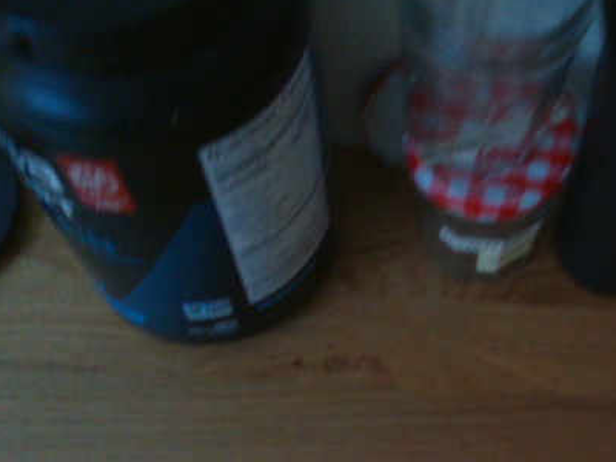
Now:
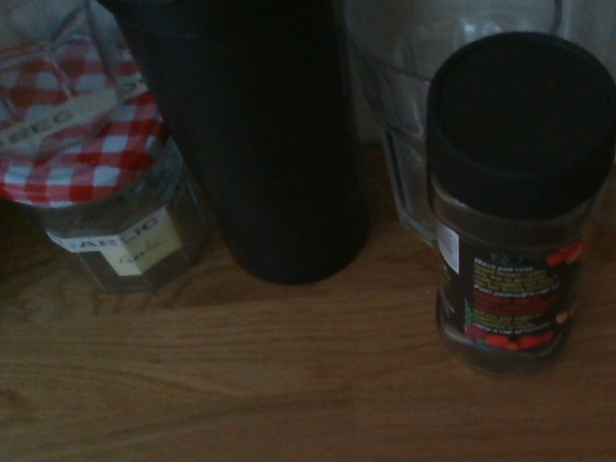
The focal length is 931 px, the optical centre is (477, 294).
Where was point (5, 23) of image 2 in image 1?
[520, 86]
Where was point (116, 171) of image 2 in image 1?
[539, 197]
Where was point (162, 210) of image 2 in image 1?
[538, 223]
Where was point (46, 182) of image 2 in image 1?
[482, 200]
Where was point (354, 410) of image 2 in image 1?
out of view
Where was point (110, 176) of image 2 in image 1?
[533, 201]
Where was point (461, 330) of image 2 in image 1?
out of view
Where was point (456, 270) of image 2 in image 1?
out of view
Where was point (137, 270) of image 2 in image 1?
[494, 268]
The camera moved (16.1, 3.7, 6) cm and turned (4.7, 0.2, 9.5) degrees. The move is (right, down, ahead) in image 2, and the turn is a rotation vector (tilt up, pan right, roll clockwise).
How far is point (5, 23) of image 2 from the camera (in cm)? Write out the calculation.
Same point in image 1: (520, 86)
Lens distortion: small
Corrected for the turn = (520, 86) rotated by (-4.7, -0.2, -9.5) degrees = (488, 161)
Parallax in x = 488 - 5 = 483 px
Pixels from centre = 488 - 477 = 11 px
Depth = (focal length * move right - pixels from centre * move ahead) / parallax = (931 * 16.1 - 11 * 6) / 483 = (14989.1 - 66) / 483 = 14923.1 / 483 = 30.9 cm
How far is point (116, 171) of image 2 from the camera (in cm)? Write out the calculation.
Same point in image 1: (539, 197)
Lens distortion: small
Corrected for the turn = (539, 197) rotated by (-4.7, -0.2, -9.5) degrees = (525, 265)
Parallax in x = 525 - 116 = 409 px
Pixels from centre = 525 - 477 = 48 px
Depth = (focal length * move right - pixels from centre * move ahead) / parallax = (931 * 16.1 - 48 * 6) / 409 = (14989.1 - 288) / 409 = 14701.1 / 409 = 35.9 cm
